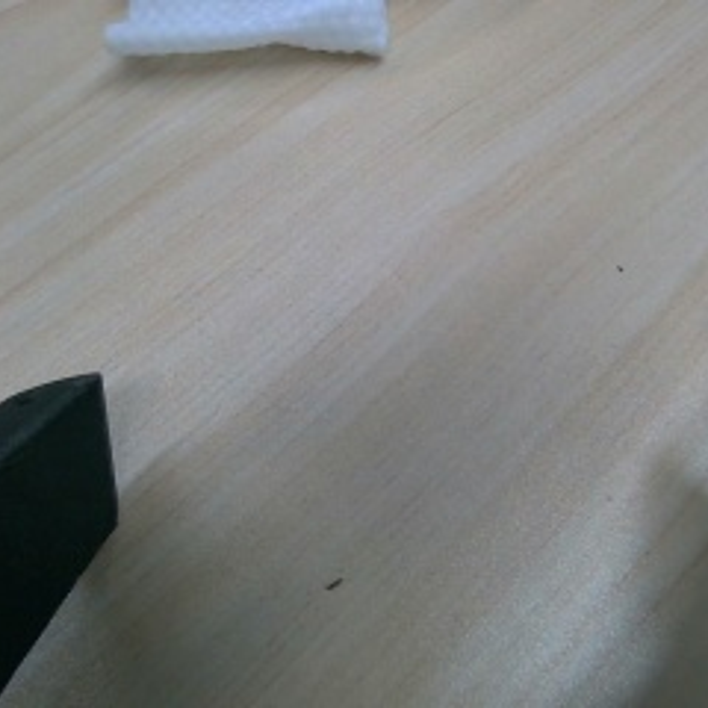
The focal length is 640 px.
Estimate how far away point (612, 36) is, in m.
0.15
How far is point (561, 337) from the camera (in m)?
0.11
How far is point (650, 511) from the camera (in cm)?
9.7
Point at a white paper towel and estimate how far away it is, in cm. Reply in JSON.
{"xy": [172, 30], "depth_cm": 13.1}
